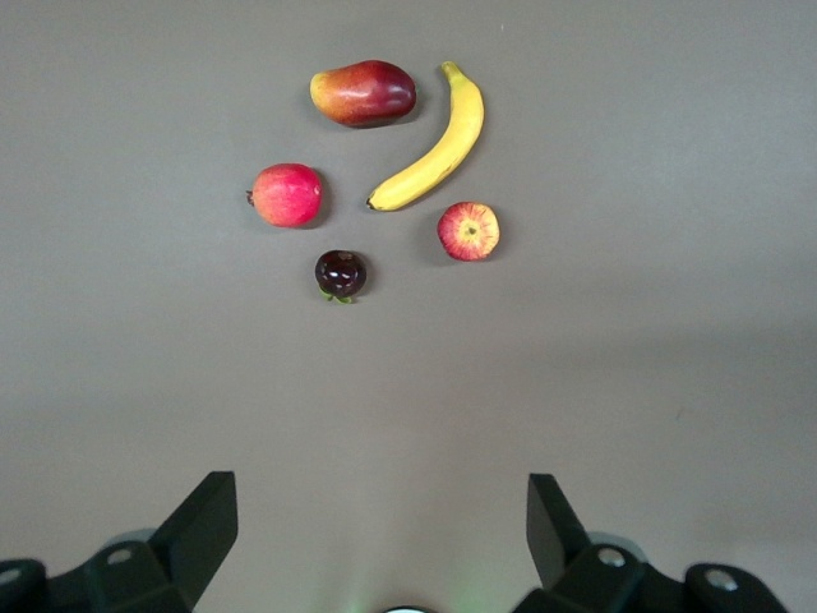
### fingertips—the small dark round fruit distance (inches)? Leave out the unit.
17.2

